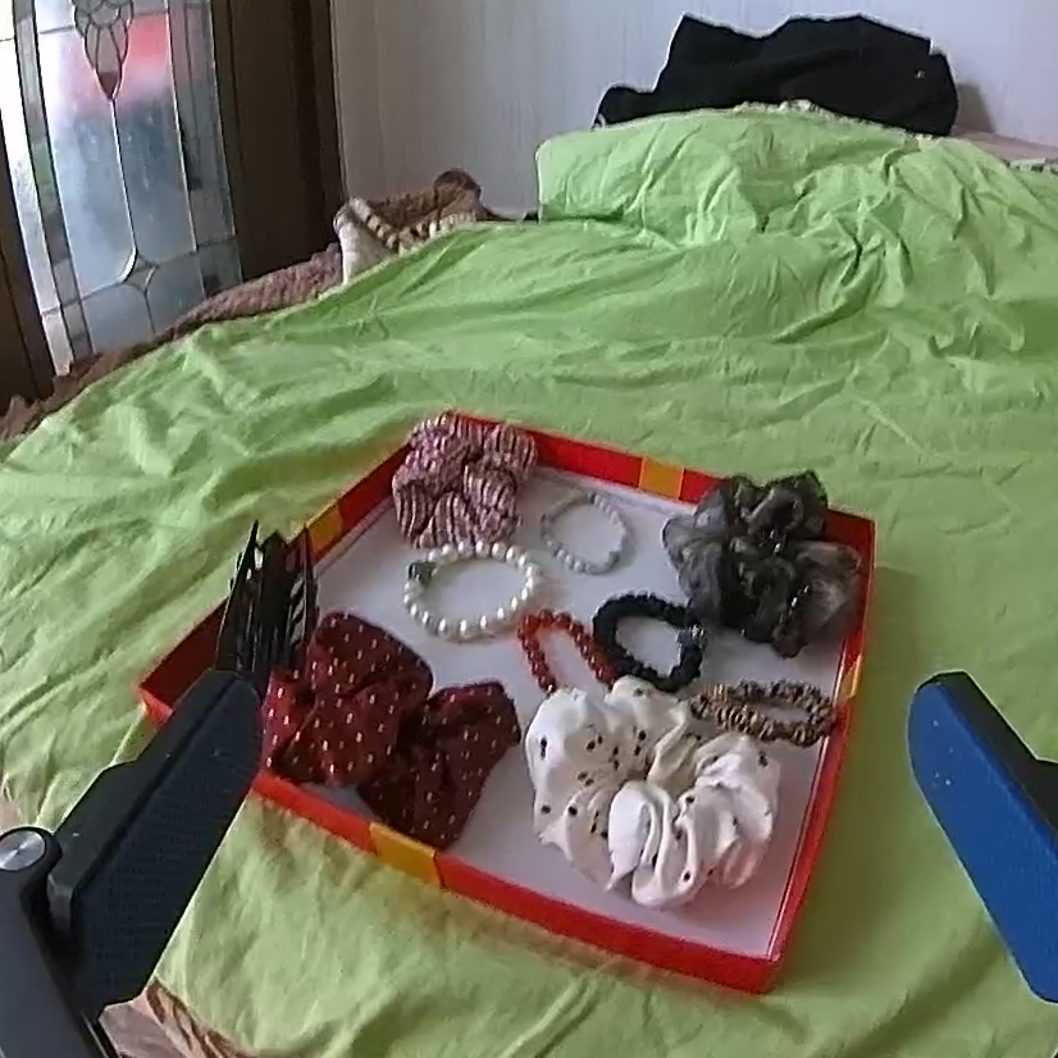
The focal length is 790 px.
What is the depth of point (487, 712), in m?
0.281
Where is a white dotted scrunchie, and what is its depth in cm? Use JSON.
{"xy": [653, 788], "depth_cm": 25.4}
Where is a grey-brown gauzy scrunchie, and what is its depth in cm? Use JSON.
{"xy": [760, 559], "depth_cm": 34.8}
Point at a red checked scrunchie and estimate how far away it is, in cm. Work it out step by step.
Position in the image: (459, 469)
Endpoints: (399, 468), (518, 501)
Size in pixels = √((518 - 399)² + (501 - 468)²) = 123 px
True size ≈ 6.6 cm
Distance = focal length × true size / size in pixels = 790 × 6.6 / 123 = 42.4 cm
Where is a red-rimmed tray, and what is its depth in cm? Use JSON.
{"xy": [729, 954], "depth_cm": 20.0}
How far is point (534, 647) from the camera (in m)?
0.339
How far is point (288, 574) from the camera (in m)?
0.318
